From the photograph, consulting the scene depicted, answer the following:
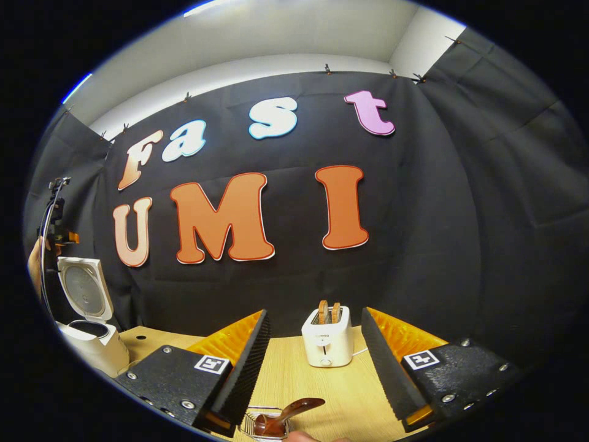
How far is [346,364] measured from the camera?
0.386 metres

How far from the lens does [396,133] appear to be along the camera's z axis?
2.164 ft

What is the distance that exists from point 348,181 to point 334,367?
667 millimetres

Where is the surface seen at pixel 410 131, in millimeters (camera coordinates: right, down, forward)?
(482, -441, 649)

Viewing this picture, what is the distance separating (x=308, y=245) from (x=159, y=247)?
0.576m

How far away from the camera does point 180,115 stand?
748 mm

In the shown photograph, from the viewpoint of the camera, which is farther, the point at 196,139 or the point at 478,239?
the point at 196,139

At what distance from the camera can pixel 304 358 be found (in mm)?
471

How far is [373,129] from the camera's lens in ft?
2.147

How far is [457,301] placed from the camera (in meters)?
0.497

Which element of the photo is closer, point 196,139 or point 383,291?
point 383,291

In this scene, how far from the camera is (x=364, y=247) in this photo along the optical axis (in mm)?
628

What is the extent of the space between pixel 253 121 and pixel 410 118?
27.11 inches

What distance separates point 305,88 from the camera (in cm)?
69.9

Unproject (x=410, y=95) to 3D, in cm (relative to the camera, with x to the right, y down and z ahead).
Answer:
(56.6, -73.6, 66.4)

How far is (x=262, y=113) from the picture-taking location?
2.259ft

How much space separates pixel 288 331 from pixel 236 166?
709mm

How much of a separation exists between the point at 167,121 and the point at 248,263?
0.948 metres

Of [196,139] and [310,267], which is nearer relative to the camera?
[310,267]

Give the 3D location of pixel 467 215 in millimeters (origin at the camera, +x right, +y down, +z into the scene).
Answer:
(673, -32, 543)

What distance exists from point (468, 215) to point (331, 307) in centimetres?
66.1
